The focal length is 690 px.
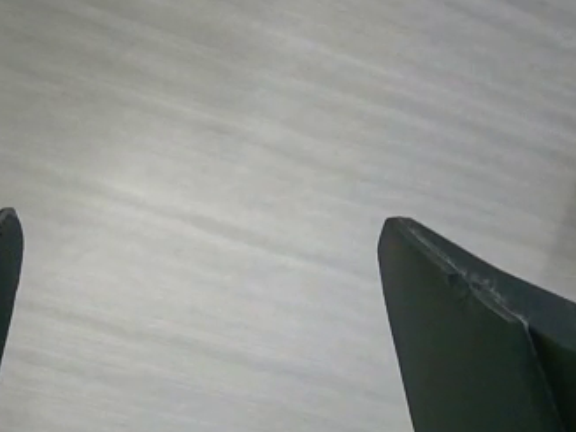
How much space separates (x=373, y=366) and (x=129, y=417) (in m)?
0.133

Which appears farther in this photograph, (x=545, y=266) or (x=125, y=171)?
(x=545, y=266)

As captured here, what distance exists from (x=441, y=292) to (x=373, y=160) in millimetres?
238

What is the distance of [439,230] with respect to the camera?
0.370 m

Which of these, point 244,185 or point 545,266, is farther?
point 545,266

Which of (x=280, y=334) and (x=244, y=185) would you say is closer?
(x=244, y=185)

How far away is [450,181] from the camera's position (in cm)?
36.2

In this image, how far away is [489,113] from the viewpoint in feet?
1.161

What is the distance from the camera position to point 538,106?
358mm

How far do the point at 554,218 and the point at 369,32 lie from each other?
0.474ft

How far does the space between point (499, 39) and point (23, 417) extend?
30.7cm

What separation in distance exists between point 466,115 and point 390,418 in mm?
173

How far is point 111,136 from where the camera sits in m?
0.319

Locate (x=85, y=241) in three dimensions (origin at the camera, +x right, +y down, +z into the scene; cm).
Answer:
(-9.9, 1.2, 33.3)

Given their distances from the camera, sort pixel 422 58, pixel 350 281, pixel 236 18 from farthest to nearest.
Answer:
pixel 350 281 > pixel 422 58 > pixel 236 18

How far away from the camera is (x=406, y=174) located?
1.167 feet

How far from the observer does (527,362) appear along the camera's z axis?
0.286ft

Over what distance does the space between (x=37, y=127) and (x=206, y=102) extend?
8.0 centimetres

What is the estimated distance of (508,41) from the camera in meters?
0.343

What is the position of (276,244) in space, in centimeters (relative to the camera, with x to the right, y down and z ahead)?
(-0.6, 1.4, 35.4)

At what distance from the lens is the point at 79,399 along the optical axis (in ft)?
1.179

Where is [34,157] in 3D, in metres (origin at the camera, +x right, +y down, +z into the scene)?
(-0.119, -0.027, 0.314)

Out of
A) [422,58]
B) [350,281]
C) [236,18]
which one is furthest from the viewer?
[350,281]
